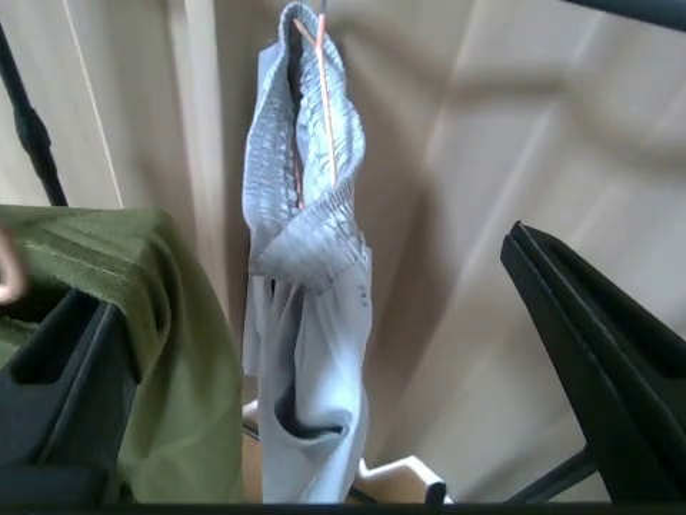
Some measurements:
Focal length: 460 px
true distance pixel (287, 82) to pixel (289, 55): 2.2 cm
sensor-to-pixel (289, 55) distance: 39.6 cm
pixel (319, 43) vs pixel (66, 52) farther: pixel (66, 52)
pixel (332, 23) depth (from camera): 47.4 cm
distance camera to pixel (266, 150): 39.3 cm
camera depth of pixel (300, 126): 40.2 cm
